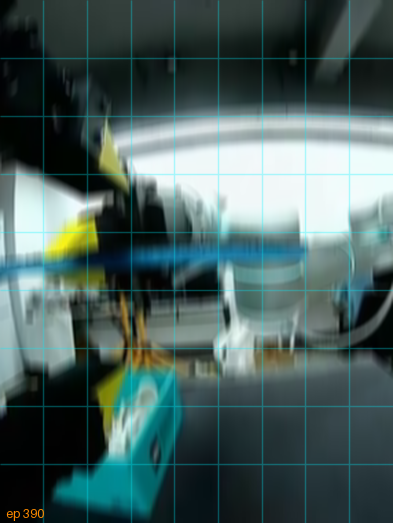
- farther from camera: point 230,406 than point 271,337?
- no
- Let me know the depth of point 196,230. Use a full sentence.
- Point 196,230 lies at roughly 0.34 m from the camera.
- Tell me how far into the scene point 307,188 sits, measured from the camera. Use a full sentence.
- Point 307,188 appears at a camera distance of 3.08 m.
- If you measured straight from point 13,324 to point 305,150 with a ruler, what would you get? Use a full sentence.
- The 3D distance between point 13,324 and point 305,150 comes to 3.99 m.
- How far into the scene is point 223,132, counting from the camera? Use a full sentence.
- Looking through the camera, point 223,132 is about 2.93 m away.
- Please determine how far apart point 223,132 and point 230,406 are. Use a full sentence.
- The actual distance between point 223,132 and point 230,406 is close to 2.86 m.
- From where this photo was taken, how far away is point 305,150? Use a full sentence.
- In camera coordinates, point 305,150 has a depth of 3.08 m.
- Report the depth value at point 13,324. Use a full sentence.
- From the look of it, point 13,324 is 2.86 m from the camera.
